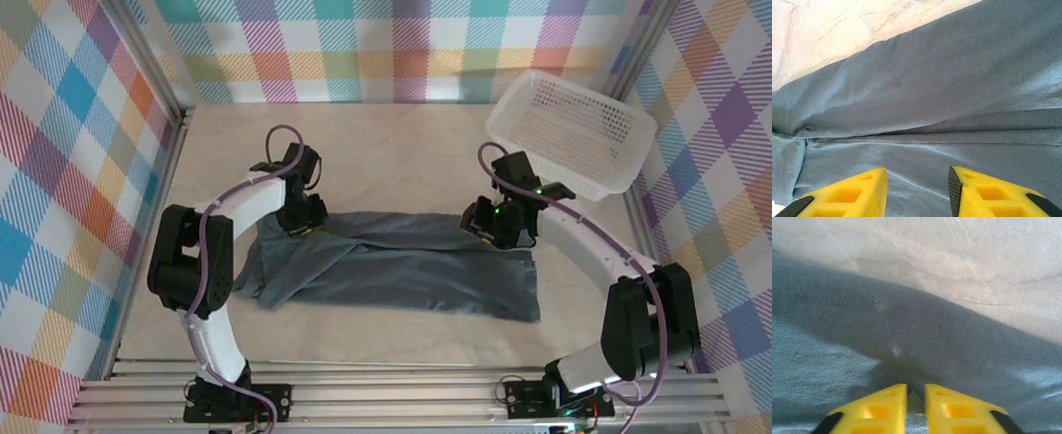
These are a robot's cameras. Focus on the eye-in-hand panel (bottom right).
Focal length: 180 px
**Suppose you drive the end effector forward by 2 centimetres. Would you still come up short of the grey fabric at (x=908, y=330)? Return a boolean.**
False

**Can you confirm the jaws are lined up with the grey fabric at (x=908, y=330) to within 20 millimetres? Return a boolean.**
False

